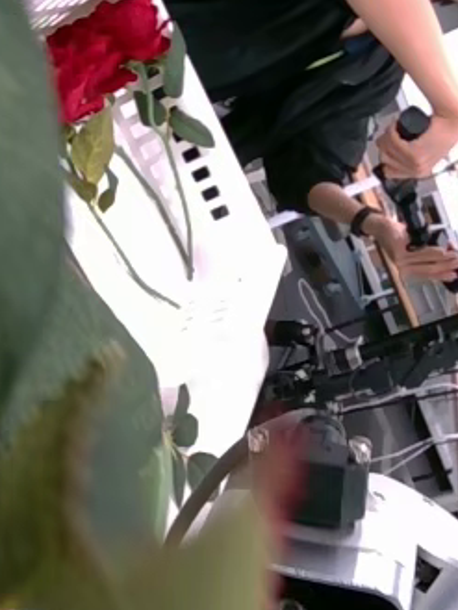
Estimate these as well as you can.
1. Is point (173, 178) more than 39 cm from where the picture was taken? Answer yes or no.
Yes.
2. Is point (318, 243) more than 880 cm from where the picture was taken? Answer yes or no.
No.
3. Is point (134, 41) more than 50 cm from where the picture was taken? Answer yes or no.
Yes.
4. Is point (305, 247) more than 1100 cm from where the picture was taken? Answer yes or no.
No.
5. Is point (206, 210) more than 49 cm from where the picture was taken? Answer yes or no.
Yes.
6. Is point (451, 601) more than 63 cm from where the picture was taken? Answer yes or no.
No.
